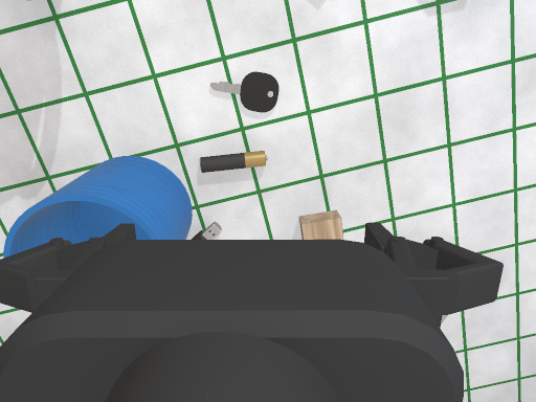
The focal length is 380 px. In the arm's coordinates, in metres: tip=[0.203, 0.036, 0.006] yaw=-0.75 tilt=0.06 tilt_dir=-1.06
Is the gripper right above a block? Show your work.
Block: at (321, 226)
Where the gripper would land: (250, 177)
Offset right in the picture ≈ 0.049 m
Offset up in the picture ≈ -0.032 m
Picture right, in the arm's axes = (cos(yaw), sin(yaw)) = (cos(-0.75), sin(-0.75)) = (0.732, -0.682)
Picture up, in the arm's axes = (-sin(yaw), cos(yaw)) = (0.682, 0.732)
Move = offset right * picture right + offset up * picture up = 0.049 * (0.732, -0.682) + (-0.032) * (0.682, 0.732) = (0.014, -0.057) m
Goal = tip + move = (0.203, 0.036) + (0.014, -0.057) = (0.217, -0.021) m
Distance to move = sqrt(0.014^2 + (-0.057)^2) = 0.059 m
Lined up (within 0.02 m)? 0.059 >= 0.02, so no
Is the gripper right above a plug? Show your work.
Plug: at (208, 232)
Where the gripper would land: (250, 177)
Offset right in the picture ≈ -0.030 m
Offset up in the picture ≈ -0.038 m
Picture right, in the arm's axes = (cos(yaw), sin(yaw)) = (cos(-0.75), sin(-0.75)) = (0.732, -0.682)
Picture up, in the arm's axes = (-sin(yaw), cos(yaw)) = (0.682, 0.732)
Move = offset right * picture right + offset up * picture up = -0.030 * (0.732, -0.682) + (-0.038) * (0.682, 0.732) = (-0.048, -0.007) m
Goal = tip + move = (0.203, 0.036) + (-0.048, -0.007) = (0.155, 0.029) m
Distance to move = sqrt((-0.048)^2 + (-0.007)^2) = 0.049 m
Lined up (within 0.02 m)? 0.049 >= 0.02, so no
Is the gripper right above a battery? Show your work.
Battery: at (232, 161)
Where the gripper would land: (250, 177)
Offset right in the picture ≈ -0.012 m
Offset up in the picture ≈ 0.014 m
Picture right, in the arm's axes = (cos(yaw), sin(yaw)) = (cos(-0.75), sin(-0.75)) = (0.732, -0.682)
Picture up, in the arm's axes = (-sin(yaw), cos(yaw)) = (0.682, 0.732)
Move = offset right * picture right + offset up * picture up = -0.012 * (0.732, -0.682) + 0.014 * (0.682, 0.732) = (0.001, 0.018) m
Goal = tip + move = (0.203, 0.036) + (0.001, 0.018) = (0.204, 0.054) m
Distance to move = sqrt(0.001^2 + 0.018^2) = 0.018 m
Lined up (within 0.02 m)? 0.018 < 0.02, so yes
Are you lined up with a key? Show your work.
Key: at (253, 91)
Where the gripper would land: (250, 177)
Offset right in the picture ≈ 0.003 m
Offset up in the picture ≈ 0.058 m
Picture right, in the arm's axes = (cos(yaw), sin(yaw)) = (cos(-0.75), sin(-0.75)) = (0.732, -0.682)
Picture up, in the arm's axes = (-sin(yaw), cos(yaw)) = (0.682, 0.732)
Move = offset right * picture right + offset up * picture up = 0.003 * (0.732, -0.682) + 0.058 * (0.682, 0.732) = (0.042, 0.040) m
Goal = tip + move = (0.203, 0.036) + (0.042, 0.040) = (0.245, 0.076) m
Distance to move = sqrt(0.042^2 + 0.040^2) = 0.058 m
Lined up (within 0.02 m)? 0.058 >= 0.02, so no
